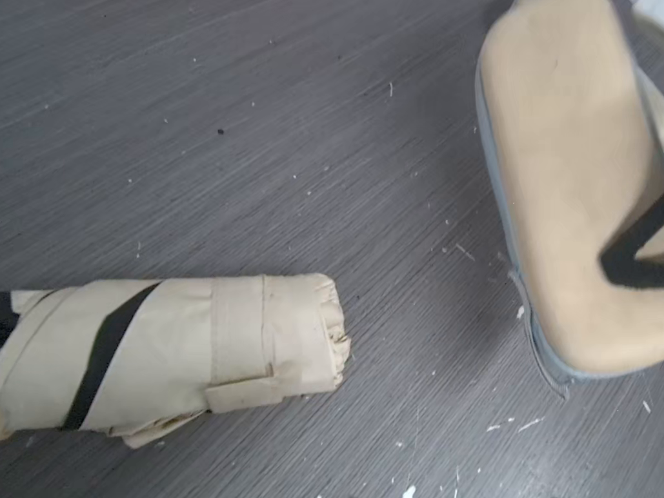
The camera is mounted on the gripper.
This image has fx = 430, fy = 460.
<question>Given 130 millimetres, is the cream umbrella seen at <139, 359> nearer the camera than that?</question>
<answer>no</answer>
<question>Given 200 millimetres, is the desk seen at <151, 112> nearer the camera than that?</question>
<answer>no</answer>
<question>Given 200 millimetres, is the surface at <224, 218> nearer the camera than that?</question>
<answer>no</answer>
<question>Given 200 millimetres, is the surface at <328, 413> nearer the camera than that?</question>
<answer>no</answer>
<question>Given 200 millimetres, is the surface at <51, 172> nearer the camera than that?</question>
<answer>no</answer>
